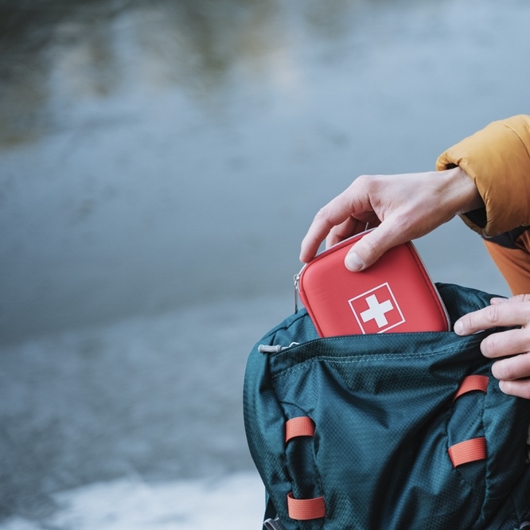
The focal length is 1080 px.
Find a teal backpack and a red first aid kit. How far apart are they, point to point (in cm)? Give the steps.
Teal backpack: at (399, 431), depth ≈ 93.5 cm
Red first aid kit: at (371, 293), depth ≈ 100.9 cm
Offset in the image plane ≈ 12.1 cm
Depth offset = 100.9 - 93.5 = 7.4 cm
Total distance = √(offset in the image plane² + depth offset²) = √(12.1² + 7.4²) = 14.2 cm
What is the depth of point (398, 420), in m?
0.943
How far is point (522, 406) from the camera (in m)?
0.953
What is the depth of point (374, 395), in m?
0.969
